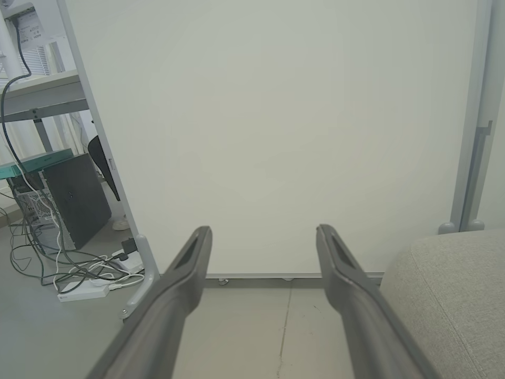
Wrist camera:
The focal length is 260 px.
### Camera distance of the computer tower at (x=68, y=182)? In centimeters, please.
Roughly 134.0 centimeters from the viewpoint.

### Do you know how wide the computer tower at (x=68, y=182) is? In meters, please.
Close to 0.468 meters.

